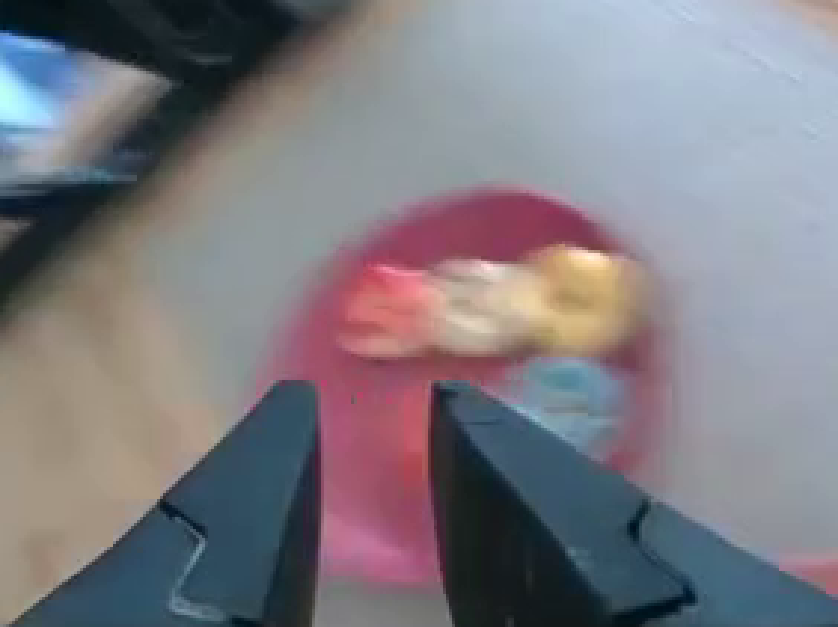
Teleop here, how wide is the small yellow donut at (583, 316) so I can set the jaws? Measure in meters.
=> My estimate is 0.044 m.
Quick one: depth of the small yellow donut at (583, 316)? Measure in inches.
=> That's 16.4 in.
